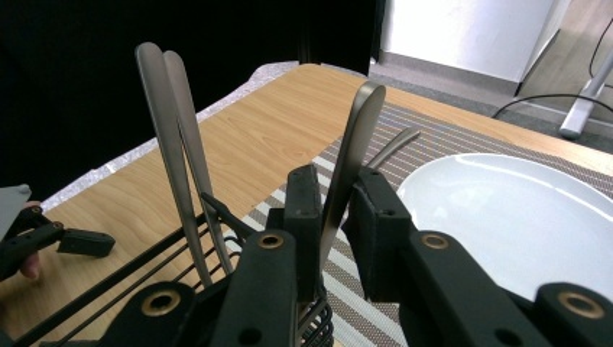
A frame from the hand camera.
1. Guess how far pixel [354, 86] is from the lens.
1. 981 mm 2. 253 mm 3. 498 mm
3. 498 mm
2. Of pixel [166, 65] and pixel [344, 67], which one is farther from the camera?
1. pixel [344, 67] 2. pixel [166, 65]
1. pixel [344, 67]
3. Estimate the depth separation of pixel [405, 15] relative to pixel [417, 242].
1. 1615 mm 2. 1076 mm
1. 1615 mm
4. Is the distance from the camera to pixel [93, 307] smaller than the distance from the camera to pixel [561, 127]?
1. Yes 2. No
1. Yes
